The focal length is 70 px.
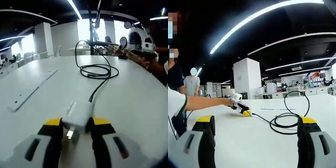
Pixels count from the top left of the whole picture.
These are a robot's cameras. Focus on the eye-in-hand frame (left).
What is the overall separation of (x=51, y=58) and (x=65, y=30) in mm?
4991

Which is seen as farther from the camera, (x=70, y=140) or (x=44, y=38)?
(x=44, y=38)

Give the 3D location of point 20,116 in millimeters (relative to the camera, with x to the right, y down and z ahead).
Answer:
(-144, 78, 111)

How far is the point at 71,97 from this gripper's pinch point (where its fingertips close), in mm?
60

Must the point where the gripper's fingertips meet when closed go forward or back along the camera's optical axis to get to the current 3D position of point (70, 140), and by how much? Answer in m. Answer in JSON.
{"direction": "back", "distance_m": 0.034}

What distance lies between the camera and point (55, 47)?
4827mm

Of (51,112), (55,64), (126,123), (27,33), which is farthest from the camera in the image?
(27,33)

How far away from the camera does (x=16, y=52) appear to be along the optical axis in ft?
12.710

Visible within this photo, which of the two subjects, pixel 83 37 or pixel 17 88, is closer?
pixel 17 88

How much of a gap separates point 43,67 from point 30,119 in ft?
1.323

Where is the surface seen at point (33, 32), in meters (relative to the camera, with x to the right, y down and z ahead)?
(-3.689, -4.036, 3.600)

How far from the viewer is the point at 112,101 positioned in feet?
0.546

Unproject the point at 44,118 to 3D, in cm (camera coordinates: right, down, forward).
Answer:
(-7.8, 7.0, 12.2)

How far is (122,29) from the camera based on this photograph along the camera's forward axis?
3616mm

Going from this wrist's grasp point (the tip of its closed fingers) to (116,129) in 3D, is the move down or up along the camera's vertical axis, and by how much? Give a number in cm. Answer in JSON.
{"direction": "down", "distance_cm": 3.0}

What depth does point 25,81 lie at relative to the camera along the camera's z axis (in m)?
0.264

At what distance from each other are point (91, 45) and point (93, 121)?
0.919 m

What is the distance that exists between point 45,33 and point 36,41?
816 millimetres

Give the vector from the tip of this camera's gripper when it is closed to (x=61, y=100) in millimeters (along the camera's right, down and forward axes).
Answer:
(-35, -9, 46)

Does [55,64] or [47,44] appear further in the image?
[47,44]

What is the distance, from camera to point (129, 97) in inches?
6.85

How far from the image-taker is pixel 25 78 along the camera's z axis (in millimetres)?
294

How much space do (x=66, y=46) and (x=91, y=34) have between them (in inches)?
186.15

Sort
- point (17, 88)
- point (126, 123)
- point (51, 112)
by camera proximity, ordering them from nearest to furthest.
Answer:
point (126, 123) < point (51, 112) < point (17, 88)

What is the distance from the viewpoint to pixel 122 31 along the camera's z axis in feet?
12.171

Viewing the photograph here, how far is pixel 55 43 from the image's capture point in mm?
4691

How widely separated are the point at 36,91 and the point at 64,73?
0.509ft
